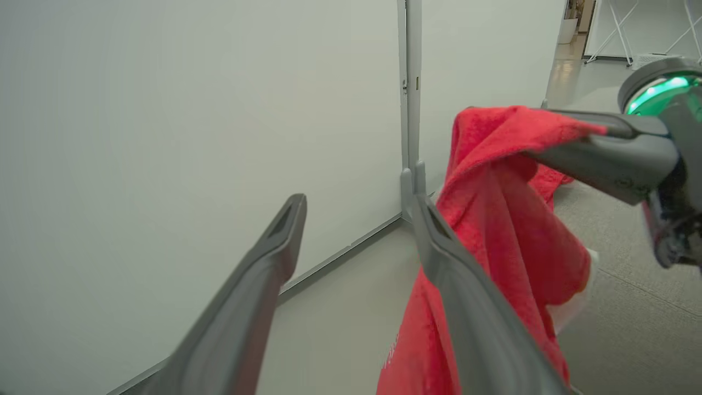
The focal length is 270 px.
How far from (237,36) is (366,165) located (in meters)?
0.422

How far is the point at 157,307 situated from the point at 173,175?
279 mm

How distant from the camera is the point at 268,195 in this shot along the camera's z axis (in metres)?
0.582

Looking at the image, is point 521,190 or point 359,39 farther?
point 359,39

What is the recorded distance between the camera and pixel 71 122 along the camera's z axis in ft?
1.132

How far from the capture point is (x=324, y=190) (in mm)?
675

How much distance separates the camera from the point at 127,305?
477 millimetres

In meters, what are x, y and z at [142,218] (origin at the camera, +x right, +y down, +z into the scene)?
(-0.361, 0.052, 0.447)

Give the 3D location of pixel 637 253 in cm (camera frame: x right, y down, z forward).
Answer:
(38.6, 8.8, 34.0)

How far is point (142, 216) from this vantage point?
44.4 cm

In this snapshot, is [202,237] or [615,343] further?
[202,237]

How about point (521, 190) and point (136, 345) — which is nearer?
point (521, 190)

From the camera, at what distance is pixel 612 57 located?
9.468 feet

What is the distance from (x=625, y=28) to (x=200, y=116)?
13.570 ft

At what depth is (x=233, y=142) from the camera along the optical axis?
49.6 cm

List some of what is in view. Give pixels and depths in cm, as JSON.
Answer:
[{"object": "hanging garment", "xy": [496, 225], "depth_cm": 12.1}]

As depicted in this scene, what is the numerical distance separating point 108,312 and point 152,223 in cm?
19.0

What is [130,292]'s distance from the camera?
1.555ft
